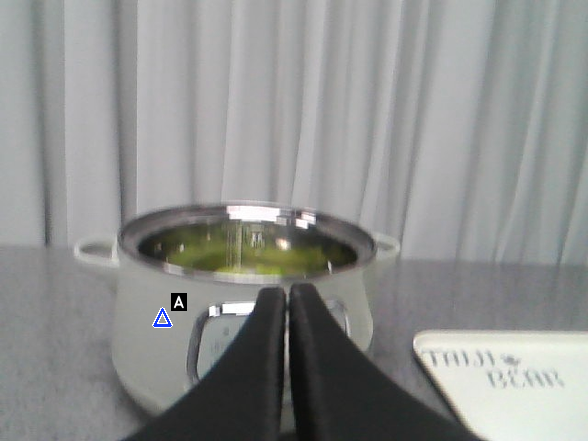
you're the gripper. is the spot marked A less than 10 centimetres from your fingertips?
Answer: no
